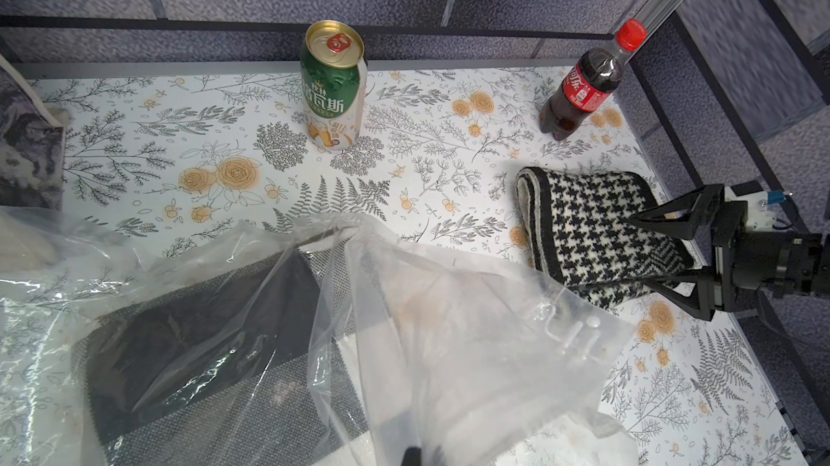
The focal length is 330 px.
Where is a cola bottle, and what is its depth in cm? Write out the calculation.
Position in the image: (595, 76)
Edges: (576, 65), (610, 92)
Span in the image = √((610 − 576)² + (92 − 65)²) = 43 px
Real span ≈ 5.7 cm
Distance from the camera = focal length × real span / span in the image = 330 × 5.7 / 43 = 43.7 cm
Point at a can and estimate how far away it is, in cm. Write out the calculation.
Position in the image: (333, 67)
Edges: (303, 85), (364, 85)
Span in the image = 364 − 303 = 61 px
Real span ≈ 6.0 cm
Distance from the camera = focal length × real span / span in the image = 330 × 6.0 / 61 = 32.5 cm
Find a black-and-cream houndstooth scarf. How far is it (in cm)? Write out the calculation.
Position in the image: (591, 249)
Edges: (559, 171), (635, 297)
Span in the image = √((635 − 559)² + (297 − 171)²) = 147 px
Real span ≈ 18.5 cm
Distance from the camera = focal length × real span / span in the image = 330 × 18.5 / 147 = 41.5 cm
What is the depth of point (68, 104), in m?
0.337
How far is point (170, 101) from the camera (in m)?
0.368
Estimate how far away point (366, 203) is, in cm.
39.9
